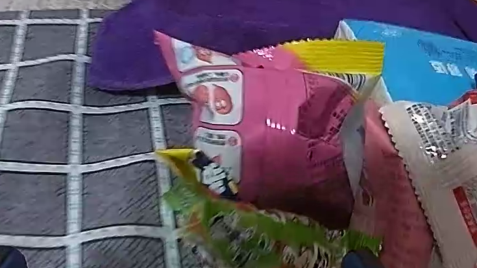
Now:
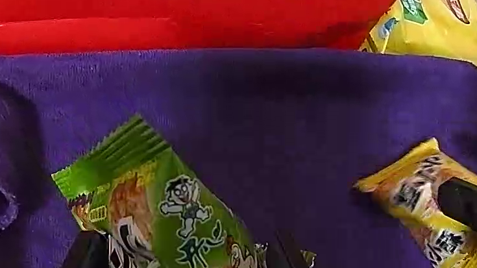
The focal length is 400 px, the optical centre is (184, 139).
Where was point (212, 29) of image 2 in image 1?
out of view
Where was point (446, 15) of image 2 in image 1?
out of view
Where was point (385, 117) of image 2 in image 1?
out of view
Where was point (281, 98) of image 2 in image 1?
out of view
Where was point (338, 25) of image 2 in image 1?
out of view
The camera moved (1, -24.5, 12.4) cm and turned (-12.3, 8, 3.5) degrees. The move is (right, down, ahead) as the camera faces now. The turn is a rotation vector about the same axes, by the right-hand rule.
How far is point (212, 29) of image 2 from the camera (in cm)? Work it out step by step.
Match in image 1: out of view, so can't triangulate
Estimated depth ~ 18.2 cm
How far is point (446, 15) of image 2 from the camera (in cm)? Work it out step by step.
Match in image 1: out of view, so can't triangulate
Estimated depth ~ 24.4 cm
